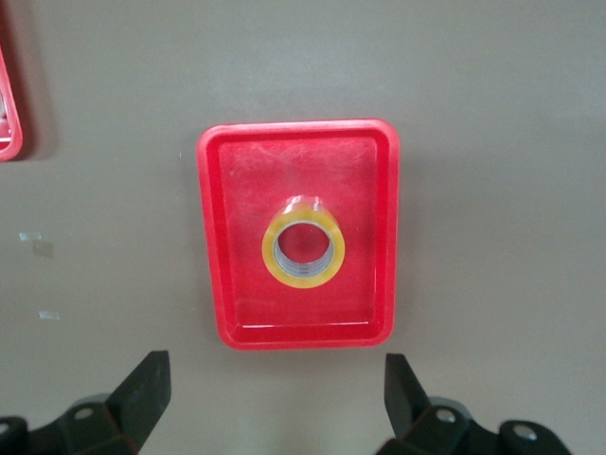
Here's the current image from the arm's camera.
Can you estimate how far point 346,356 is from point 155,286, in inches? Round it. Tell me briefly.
A string stretched from point 155,286 to point 346,356 would measure 13 in.

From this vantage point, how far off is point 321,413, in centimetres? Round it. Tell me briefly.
From where the picture was taken, point 321,413 is about 63 cm away.

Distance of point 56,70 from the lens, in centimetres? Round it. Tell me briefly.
The distance from the camera to point 56,70 is 48 cm.

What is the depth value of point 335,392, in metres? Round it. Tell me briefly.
Point 335,392 is at a depth of 0.62 m.

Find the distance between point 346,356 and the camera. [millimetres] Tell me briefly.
The range from the camera to point 346,356 is 599 mm.

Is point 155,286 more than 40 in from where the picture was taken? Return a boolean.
false

